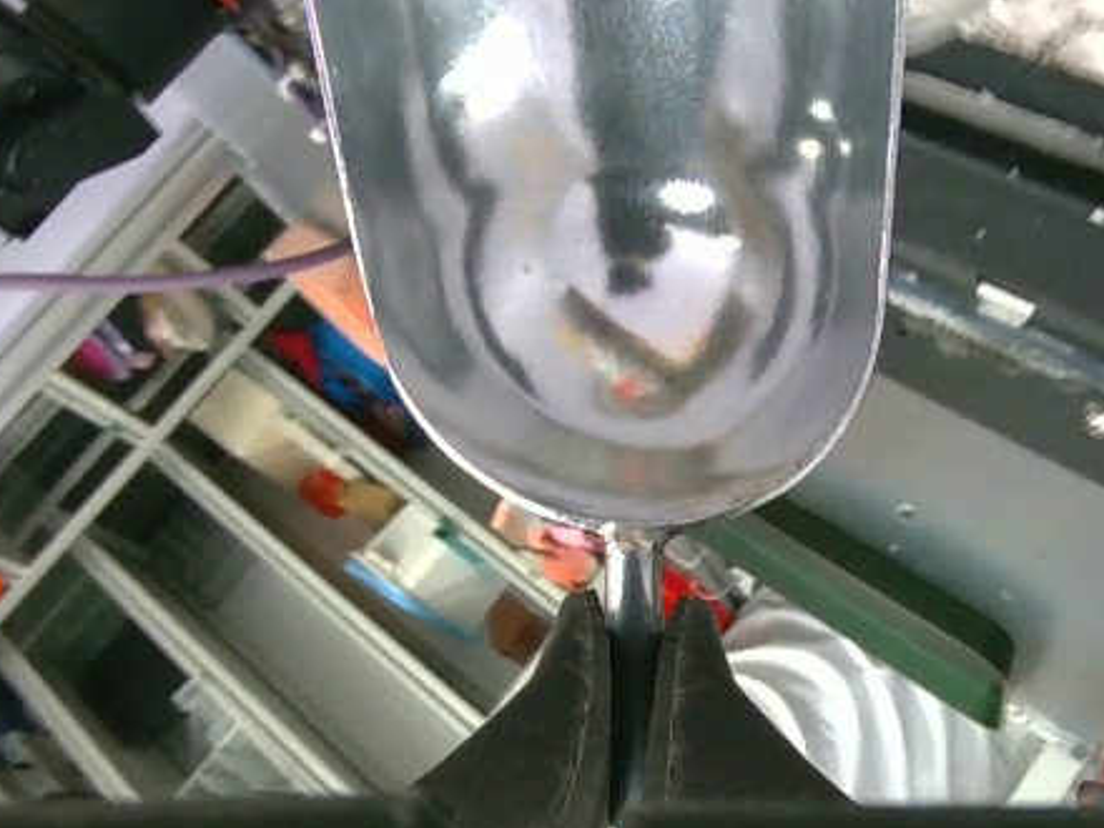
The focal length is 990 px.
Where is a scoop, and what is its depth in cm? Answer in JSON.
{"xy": [615, 89], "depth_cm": 10.1}
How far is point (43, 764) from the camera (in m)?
2.443
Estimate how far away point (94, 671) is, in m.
2.575
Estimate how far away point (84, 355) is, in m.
2.225
